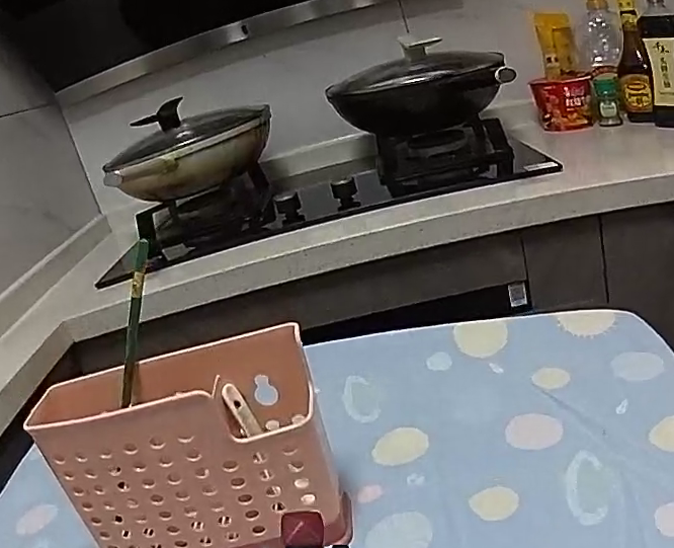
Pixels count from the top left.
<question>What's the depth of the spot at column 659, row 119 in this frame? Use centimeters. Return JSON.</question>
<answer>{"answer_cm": 108.9}</answer>
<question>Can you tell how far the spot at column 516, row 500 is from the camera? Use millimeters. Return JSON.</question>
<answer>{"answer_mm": 394}</answer>
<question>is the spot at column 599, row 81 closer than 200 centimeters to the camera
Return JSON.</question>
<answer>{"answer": true}</answer>
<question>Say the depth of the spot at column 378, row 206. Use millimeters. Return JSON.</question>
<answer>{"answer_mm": 936}</answer>
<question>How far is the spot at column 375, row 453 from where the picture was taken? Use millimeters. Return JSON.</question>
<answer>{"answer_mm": 485}</answer>
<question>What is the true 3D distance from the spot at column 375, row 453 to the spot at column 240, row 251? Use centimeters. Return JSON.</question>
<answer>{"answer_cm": 50.6}</answer>
